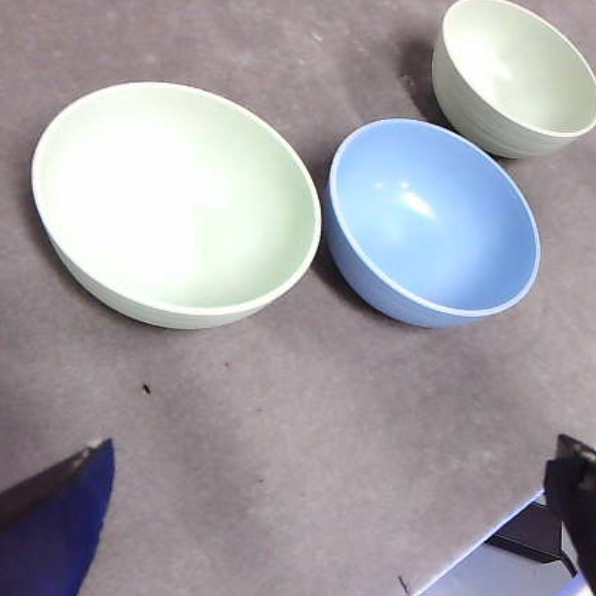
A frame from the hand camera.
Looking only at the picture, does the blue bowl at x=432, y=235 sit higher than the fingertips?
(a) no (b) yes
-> b
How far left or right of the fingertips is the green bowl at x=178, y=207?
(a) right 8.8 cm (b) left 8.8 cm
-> b
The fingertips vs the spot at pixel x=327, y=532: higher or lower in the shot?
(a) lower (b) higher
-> b
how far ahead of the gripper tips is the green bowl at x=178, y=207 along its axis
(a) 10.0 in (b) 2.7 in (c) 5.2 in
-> a
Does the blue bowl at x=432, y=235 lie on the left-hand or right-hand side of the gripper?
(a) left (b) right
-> b
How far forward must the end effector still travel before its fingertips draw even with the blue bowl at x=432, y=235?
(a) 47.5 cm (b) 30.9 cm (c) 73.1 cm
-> b
